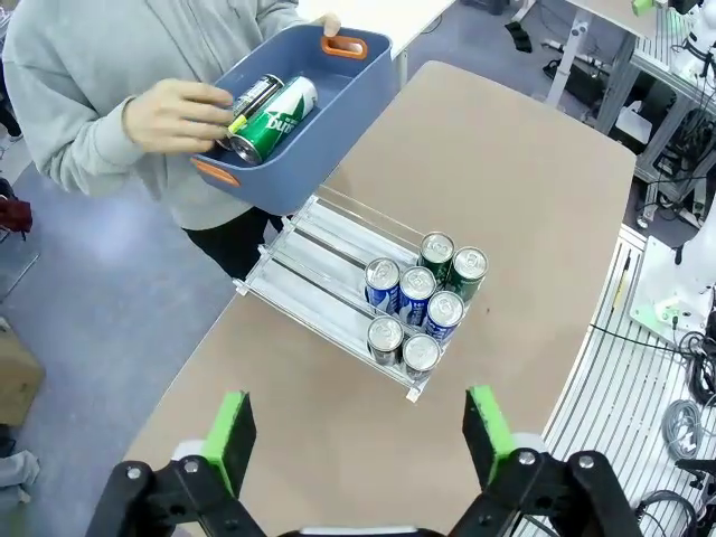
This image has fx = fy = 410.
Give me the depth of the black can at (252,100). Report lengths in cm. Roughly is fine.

Approx. 50 cm

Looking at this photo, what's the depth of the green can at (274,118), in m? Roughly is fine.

Approx. 0.49 m

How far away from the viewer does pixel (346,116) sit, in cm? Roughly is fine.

Approx. 48 cm

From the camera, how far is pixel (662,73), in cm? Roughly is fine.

Approx. 115 cm

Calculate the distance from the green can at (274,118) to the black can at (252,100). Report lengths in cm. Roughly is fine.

Approx. 5 cm

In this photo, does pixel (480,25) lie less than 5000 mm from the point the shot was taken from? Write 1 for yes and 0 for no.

1

